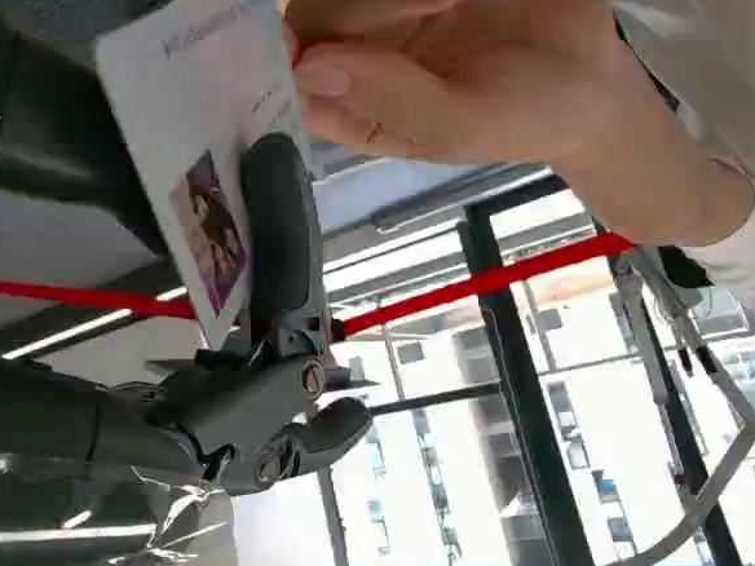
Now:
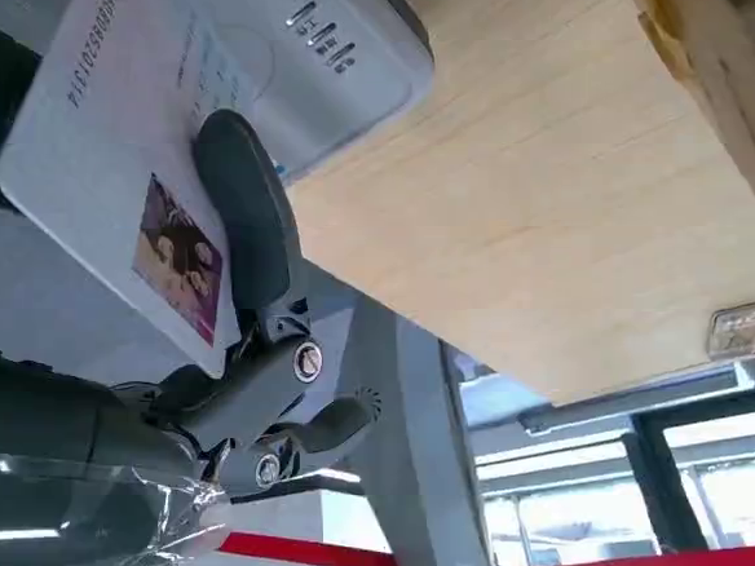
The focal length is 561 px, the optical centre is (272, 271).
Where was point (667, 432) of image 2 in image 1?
[493, 218]
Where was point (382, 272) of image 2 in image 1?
out of view
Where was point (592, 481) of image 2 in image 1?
[433, 268]
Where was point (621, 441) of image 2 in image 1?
[455, 230]
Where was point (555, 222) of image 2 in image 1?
out of view
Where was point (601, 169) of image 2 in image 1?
out of view
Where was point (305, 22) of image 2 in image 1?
out of view
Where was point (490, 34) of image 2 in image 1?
out of view
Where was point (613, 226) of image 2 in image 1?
out of view
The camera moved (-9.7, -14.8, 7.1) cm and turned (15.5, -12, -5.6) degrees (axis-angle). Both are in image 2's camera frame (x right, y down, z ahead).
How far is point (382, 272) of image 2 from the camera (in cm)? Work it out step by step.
In image 1: out of view, so can't triangulate
Depth by eye ≈ 29.7 cm
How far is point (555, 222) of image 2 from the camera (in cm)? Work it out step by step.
In image 1: out of view, so can't triangulate
Depth by eye ≈ 26.7 cm
